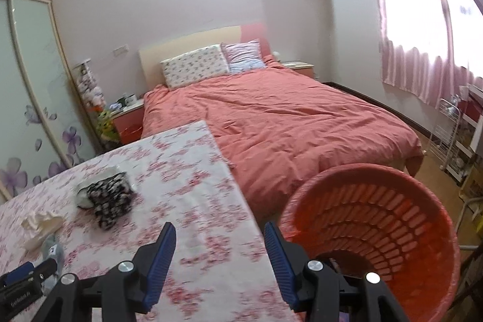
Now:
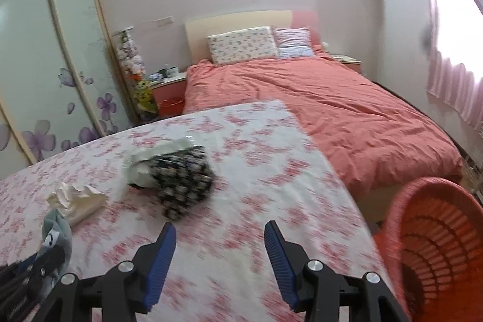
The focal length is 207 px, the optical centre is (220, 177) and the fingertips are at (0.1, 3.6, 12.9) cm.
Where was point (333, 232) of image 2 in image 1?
[219, 226]
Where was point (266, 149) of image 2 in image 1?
[178, 167]
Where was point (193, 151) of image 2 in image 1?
[116, 176]
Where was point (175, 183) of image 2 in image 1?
[102, 202]
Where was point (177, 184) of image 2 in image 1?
[103, 203]
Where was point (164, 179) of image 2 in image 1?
[95, 199]
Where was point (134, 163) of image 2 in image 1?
[79, 190]
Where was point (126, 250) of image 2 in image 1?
[76, 255]
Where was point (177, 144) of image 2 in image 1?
[108, 172]
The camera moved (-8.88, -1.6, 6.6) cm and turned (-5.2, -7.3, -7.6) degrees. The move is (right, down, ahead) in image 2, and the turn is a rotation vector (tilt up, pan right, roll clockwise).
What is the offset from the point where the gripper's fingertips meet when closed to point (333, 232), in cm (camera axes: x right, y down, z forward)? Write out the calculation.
Match in image 1: (219, 226)
Lens distortion: too large to triangulate
Depth ≈ 17.6 cm
Right of the camera ≈ 11.1 cm
Down from the camera ≈ 5.3 cm
From the fingertips = (right, down, depth) − fingertips = (11.1, 5.3, 17.6) − (0.1, 3.6, 12.9) = (11.0, 1.7, 4.7) cm
Between the fingers? no
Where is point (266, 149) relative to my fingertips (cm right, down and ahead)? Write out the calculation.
Match in image 1: (178, 167)
Lens distortion: small
Without the rotation = (178, 167) rotated by (5.2, 7.3, 7.6) degrees = (207, 145)
Parallax in x = 207 − 266 = -59 px
Pixels from centre = 207 − 220 = -13 px
Depth = (focal length × move right − pixels from centre × move ahead) / parallax = (207 × (-8.88) − (-13) × 6.6) / (-59) = (-1838.16 − (-85.8)) / (-59) = -1752.36 / (-59) = 29.7 cm
Right of the camera = (x − centre x) × depth / focal length = (266 − 220) × 29.7 / 207 = 6.6 cm
Down from the camera = (y − centre y) × depth / focal length = (149 − 177) × 29.7 / 207 = -4.0 cm
From the fingertips = (right, down, depth) − fingertips = (6.6, -4.0, 29.7) − (0.1, 3.6, 12.9) = (6.5, -7.6, 16.8) cm
Between the fingers? no
